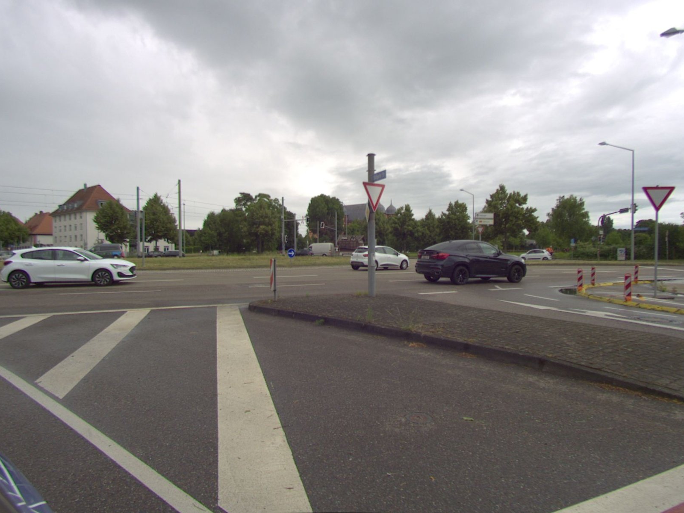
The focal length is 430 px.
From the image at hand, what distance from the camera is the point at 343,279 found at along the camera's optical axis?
18943 mm

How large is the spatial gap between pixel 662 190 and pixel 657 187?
0.15 metres

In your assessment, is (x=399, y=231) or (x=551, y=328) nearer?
(x=551, y=328)

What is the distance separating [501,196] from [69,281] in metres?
56.2

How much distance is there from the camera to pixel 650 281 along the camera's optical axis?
17.8 meters

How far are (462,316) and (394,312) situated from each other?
127 cm

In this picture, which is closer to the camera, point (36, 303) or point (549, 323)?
point (549, 323)

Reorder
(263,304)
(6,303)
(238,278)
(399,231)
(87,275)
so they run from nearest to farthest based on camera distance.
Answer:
(263,304), (6,303), (87,275), (238,278), (399,231)

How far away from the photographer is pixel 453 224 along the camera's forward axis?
6754cm

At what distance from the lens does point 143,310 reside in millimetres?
10048

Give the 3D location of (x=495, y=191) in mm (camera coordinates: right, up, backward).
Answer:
(21902, 9081, -60944)

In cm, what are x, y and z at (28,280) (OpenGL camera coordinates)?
(-1121, -83, -1525)

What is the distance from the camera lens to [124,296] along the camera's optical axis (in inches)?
501

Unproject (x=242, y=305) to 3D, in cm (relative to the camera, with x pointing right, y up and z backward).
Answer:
(-250, -119, -1066)

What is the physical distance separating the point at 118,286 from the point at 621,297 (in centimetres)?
1709

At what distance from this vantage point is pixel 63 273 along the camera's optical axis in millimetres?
15427

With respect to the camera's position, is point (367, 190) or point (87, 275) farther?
point (87, 275)

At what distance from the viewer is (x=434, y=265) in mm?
15725

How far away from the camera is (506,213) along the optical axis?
189ft

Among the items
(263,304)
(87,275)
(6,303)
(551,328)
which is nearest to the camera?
(551,328)

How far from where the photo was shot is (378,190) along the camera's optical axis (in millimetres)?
11235

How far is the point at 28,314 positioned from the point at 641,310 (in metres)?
13.7

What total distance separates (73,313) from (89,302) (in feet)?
6.66
